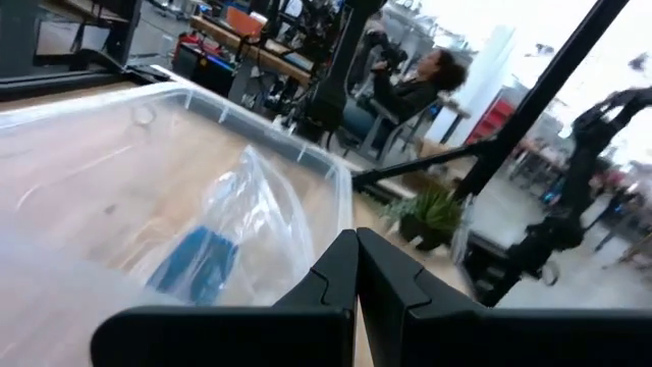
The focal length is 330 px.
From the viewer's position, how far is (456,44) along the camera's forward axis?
13.209ft

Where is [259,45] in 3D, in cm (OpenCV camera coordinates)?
(-46.7, -94.9, 221.5)

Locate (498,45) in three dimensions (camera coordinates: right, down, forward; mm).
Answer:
(2026, -1677, 3892)

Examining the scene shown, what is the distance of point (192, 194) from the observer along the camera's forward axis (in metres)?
0.446

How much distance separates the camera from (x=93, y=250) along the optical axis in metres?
0.309

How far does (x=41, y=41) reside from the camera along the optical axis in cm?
138.8

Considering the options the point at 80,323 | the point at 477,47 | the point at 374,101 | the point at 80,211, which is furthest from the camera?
the point at 477,47

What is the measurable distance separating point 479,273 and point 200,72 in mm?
2335

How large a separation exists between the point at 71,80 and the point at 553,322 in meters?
0.667

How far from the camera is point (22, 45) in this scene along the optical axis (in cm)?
113.8

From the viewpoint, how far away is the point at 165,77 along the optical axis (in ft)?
2.325

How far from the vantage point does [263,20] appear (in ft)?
7.740

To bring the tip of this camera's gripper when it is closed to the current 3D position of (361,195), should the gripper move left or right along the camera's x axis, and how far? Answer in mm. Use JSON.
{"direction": "right", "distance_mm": 61}

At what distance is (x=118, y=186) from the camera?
0.393 meters

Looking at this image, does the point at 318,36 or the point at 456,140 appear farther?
the point at 456,140

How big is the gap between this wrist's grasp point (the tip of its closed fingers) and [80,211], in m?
0.348

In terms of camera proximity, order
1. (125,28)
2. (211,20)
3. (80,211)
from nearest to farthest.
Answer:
(80,211) → (125,28) → (211,20)

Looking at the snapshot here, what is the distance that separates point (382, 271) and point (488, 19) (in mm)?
4661

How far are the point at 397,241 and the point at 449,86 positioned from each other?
2425 mm

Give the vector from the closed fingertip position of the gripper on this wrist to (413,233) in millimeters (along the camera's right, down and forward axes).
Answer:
(145, 68, 494)

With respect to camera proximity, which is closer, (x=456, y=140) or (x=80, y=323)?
(x=80, y=323)

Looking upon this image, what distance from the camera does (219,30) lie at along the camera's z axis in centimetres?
205.3

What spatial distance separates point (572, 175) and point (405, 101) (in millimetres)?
1894

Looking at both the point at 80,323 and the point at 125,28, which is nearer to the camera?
the point at 80,323

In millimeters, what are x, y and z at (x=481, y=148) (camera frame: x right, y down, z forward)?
(315, -78, 677)

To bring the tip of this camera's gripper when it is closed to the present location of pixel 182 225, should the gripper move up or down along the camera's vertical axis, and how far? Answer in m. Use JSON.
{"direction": "down", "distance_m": 0.028}

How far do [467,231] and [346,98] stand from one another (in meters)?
0.363
